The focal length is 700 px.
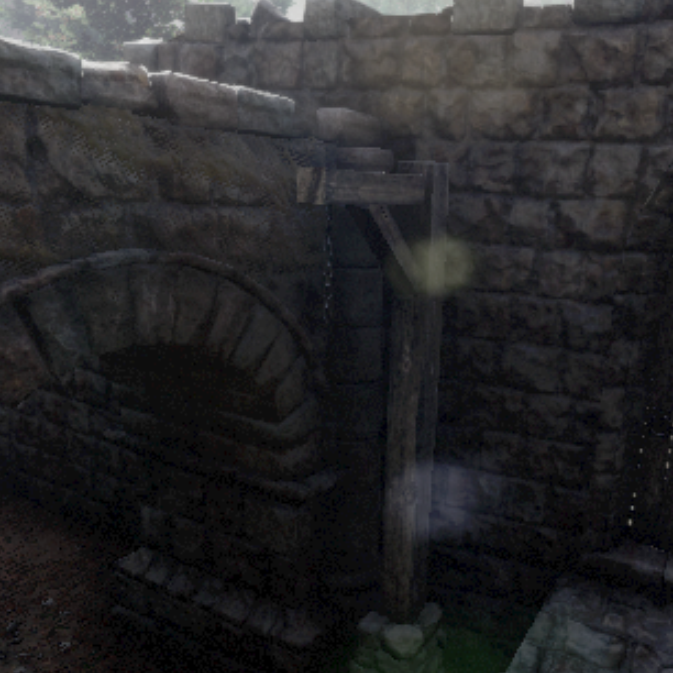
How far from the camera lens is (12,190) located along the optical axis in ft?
12.6

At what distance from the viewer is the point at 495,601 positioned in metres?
6.49

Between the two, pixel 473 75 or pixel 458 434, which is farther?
pixel 458 434

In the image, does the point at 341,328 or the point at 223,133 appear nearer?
the point at 223,133

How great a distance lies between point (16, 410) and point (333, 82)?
6.28 metres

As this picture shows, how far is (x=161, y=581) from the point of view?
706cm

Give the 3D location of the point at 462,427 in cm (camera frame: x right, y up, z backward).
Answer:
(119, -85, -635)

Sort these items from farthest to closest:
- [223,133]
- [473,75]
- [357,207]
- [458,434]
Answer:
1. [458,434]
2. [473,75]
3. [223,133]
4. [357,207]

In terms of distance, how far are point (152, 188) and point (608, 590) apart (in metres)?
4.80

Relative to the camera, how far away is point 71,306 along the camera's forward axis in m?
4.15

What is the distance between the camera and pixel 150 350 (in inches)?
231

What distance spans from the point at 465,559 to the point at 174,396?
3077mm

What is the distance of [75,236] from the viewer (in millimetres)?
4134

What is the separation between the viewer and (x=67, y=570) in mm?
8551

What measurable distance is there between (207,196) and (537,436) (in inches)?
133

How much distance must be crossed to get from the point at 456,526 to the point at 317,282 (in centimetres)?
269

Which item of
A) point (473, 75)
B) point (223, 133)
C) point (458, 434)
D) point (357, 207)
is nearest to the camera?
point (357, 207)

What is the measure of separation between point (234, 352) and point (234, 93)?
1747 mm

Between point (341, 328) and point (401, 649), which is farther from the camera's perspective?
point (341, 328)

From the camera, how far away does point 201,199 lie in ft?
15.7

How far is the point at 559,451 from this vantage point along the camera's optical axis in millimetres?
5909

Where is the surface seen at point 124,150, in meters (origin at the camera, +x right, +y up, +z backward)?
(-1.17, 1.05, -4.28)

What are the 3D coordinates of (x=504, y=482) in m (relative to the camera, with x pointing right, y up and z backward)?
(1.56, -1.34, -6.24)
